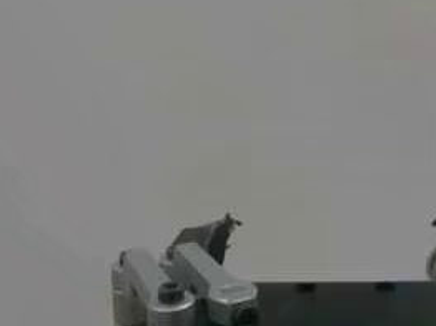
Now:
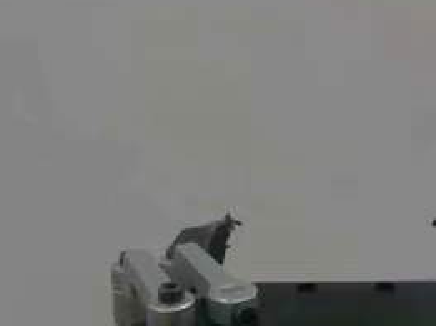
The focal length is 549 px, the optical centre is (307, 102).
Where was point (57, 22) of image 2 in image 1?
out of view
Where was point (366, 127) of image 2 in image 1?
[339, 95]
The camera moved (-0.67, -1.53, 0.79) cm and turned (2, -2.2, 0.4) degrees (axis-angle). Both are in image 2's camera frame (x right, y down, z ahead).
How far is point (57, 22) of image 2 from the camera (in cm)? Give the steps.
Same point in image 1: out of view, so can't triangulate
Depth by eye: about 67.0 cm
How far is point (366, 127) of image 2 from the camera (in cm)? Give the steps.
Same point in image 1: (339, 95)
Lens distortion: small
Without the rotation = (339, 95) rotated by (-2, 2.2, -0.4) degrees = (360, 114)
Disparity in y = 114 - 127 = -13 px
Pixels from centre = 114 - 102 = 12 px
Depth = (focal length * move down - pixels from centre * move ahead) / disparity = (549 * (-1.53) - 12 * 0.79) / (-13) = (-839.97 - 9.48) / (-13) = -849.45 / (-13) = 65.3 cm
